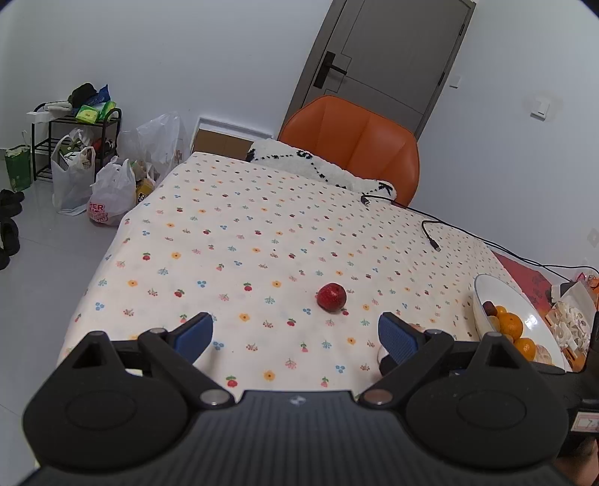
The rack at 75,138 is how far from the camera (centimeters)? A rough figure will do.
112 centimetres
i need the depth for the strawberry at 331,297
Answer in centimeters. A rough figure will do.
24 centimetres
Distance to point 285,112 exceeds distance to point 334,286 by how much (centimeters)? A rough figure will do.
129 centimetres
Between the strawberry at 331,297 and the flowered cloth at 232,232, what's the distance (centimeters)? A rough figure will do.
12 centimetres
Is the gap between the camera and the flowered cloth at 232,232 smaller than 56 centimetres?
yes
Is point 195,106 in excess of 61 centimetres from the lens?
yes
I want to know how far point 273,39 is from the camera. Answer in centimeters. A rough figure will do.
125 centimetres
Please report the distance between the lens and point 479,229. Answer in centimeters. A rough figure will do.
115 centimetres
